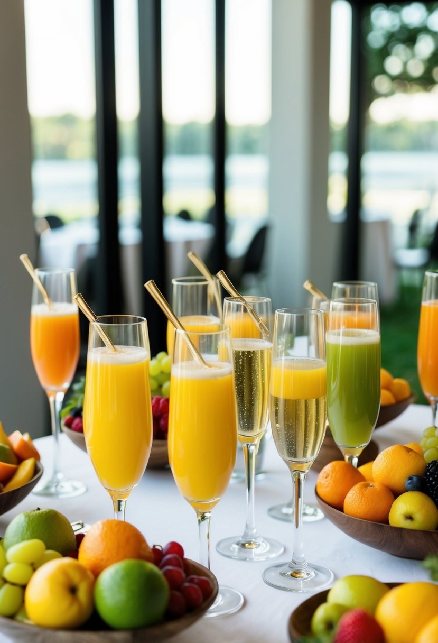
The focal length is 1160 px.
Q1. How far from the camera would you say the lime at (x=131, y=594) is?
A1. 0.810 m

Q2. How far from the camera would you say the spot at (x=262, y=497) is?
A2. 1.179 m

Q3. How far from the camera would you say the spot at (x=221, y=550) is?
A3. 1.040 m

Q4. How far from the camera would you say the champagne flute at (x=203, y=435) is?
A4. 0.942 m

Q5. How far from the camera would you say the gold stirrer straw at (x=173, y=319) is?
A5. 0.967 m

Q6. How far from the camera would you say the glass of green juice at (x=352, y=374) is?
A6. 1.104 m

